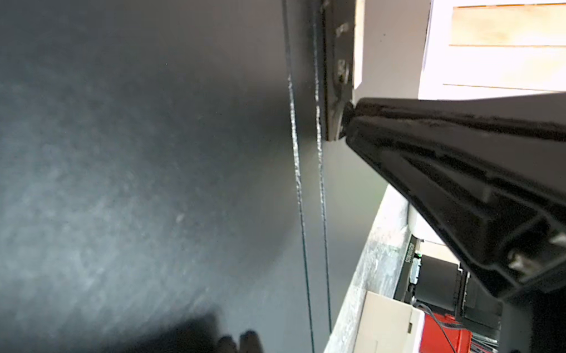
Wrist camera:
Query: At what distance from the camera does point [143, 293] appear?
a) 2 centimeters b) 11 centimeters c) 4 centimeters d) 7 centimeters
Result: d) 7 centimeters
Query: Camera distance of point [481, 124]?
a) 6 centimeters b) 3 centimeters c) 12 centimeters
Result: c) 12 centimeters
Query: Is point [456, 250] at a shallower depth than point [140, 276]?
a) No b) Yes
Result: a) No
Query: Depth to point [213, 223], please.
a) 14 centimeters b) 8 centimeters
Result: b) 8 centimeters
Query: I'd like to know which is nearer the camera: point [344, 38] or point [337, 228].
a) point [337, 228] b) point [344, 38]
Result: b) point [344, 38]
